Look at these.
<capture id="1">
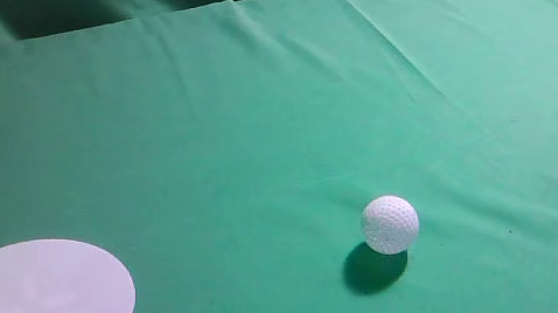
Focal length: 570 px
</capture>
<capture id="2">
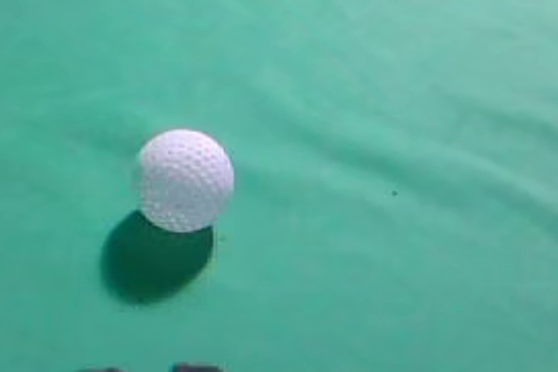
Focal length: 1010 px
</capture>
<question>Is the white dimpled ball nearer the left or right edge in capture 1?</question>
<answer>right</answer>
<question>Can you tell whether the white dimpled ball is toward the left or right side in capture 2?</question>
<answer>left</answer>
